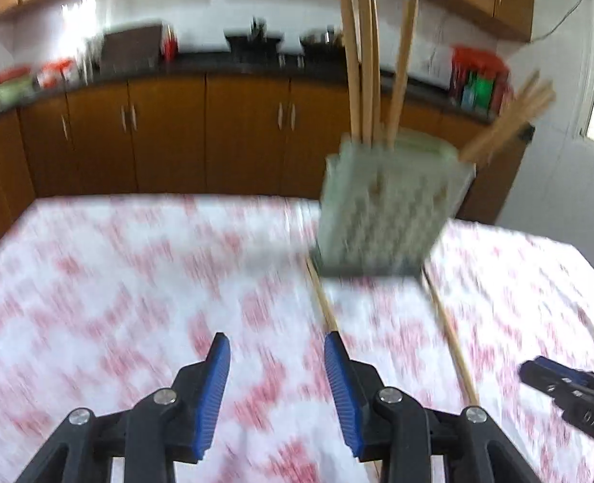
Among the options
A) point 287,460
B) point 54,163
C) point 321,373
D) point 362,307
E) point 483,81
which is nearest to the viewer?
point 287,460

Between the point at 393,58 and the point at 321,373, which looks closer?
the point at 321,373

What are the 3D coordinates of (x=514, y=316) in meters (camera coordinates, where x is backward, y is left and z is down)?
(-0.288, -0.275, 0.086)

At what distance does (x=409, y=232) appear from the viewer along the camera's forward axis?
274 mm

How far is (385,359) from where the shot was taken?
8.84 inches

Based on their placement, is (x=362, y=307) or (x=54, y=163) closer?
(x=362, y=307)

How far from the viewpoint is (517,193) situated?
1550mm

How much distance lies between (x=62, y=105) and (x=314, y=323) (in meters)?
1.63

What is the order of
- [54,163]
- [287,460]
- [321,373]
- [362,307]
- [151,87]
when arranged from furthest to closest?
[54,163]
[151,87]
[362,307]
[321,373]
[287,460]

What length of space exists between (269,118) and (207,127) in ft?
0.96

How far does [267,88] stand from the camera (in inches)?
47.29

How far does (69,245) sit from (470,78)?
2.26 m

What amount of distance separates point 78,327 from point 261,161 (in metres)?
1.30

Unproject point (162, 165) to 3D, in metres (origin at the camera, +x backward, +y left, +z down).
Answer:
(-1.341, 0.665, -0.397)

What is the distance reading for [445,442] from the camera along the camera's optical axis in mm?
55

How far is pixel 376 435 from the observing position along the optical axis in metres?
0.06

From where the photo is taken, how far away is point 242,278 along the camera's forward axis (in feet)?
0.92

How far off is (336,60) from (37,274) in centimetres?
158.7

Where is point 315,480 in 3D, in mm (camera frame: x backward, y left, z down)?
(-139, -14, 147)

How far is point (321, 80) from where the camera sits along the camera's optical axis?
120.2 cm

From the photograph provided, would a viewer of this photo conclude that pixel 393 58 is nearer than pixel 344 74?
No

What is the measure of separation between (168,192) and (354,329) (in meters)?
1.43

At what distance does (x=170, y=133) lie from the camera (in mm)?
1255
